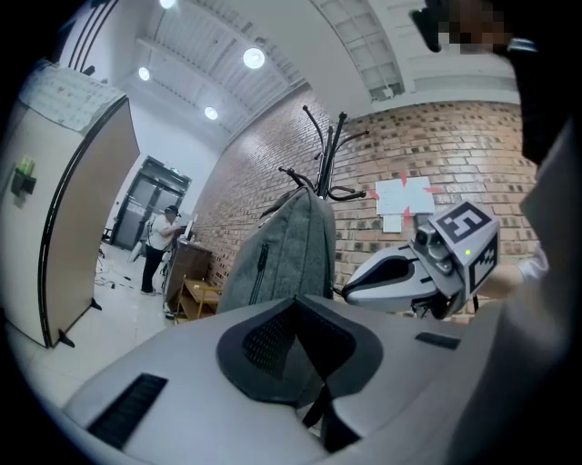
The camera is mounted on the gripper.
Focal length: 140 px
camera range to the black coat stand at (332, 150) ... 1.1 feet
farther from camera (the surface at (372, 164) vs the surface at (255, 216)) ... The surface at (255, 216)
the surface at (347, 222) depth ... 2.1 feet
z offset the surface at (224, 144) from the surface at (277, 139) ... 6.5 feet
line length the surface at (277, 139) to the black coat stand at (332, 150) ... 5.2 feet
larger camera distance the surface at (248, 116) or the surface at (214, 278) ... The surface at (248, 116)
